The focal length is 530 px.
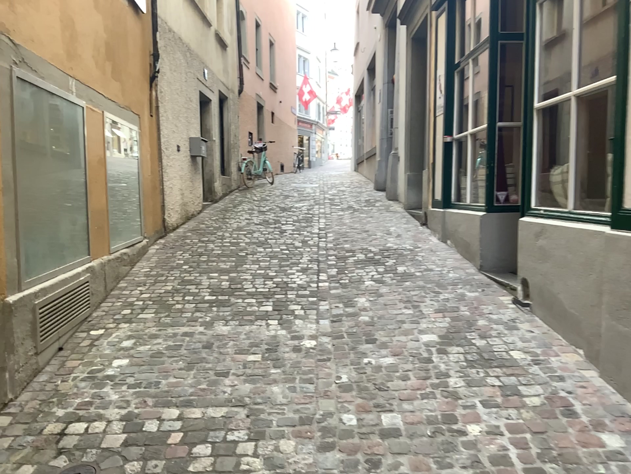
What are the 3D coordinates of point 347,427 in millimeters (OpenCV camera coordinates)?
(173, 880, 2443)

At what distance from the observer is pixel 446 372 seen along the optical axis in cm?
291

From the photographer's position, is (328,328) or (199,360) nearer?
(199,360)

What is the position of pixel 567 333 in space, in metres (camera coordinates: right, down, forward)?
(1.58, 0.59, 3.24)

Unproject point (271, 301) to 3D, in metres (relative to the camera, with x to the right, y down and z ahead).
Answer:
(-0.32, 0.51, 4.23)

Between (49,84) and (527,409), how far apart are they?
3.37 metres

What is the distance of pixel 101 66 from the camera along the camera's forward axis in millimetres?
4504

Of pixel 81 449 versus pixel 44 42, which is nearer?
pixel 81 449

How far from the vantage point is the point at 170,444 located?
2.38m

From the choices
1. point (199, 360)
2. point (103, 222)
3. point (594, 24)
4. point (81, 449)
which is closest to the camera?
point (81, 449)

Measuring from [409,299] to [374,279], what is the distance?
2.02 ft

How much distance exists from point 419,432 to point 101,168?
3360 mm

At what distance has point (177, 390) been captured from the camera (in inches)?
112

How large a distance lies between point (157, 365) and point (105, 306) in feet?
4.31

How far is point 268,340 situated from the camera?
3469 mm

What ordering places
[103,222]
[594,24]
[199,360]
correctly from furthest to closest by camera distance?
[103,222]
[594,24]
[199,360]

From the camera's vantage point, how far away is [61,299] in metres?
3.43

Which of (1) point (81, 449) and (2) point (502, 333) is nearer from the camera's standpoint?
(1) point (81, 449)

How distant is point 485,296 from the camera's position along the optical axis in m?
4.12

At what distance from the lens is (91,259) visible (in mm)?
4102

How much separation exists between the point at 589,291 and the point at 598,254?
245 mm

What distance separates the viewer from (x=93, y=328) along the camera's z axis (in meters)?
3.75

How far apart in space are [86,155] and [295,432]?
2.85m
